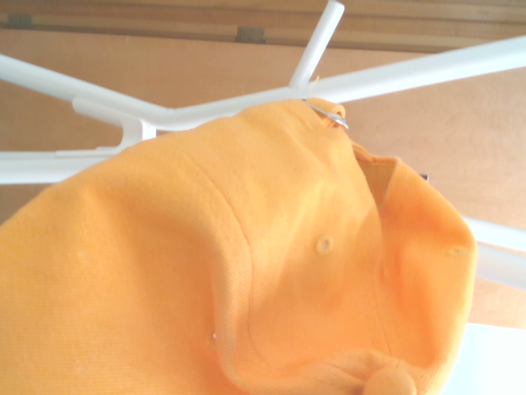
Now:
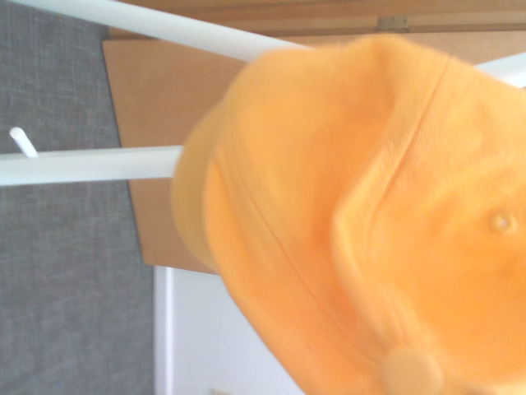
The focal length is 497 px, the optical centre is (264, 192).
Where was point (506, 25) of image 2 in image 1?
[348, 44]
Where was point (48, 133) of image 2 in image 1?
out of view
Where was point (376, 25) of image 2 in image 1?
[236, 33]
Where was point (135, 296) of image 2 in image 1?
out of view
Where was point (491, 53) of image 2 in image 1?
[335, 68]
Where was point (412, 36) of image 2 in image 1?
[268, 47]
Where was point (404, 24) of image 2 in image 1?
[261, 35]
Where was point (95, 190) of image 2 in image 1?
out of view
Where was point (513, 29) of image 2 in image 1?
[353, 47]
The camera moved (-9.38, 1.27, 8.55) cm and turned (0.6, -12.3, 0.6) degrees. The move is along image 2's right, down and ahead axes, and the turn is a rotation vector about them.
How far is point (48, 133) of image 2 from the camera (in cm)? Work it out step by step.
In image 1: out of view, so can't triangulate
Estimated depth ≈ 185.6 cm
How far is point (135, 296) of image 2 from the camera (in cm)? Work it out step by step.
In image 1: out of view, so can't triangulate
Estimated depth ≈ 239.4 cm
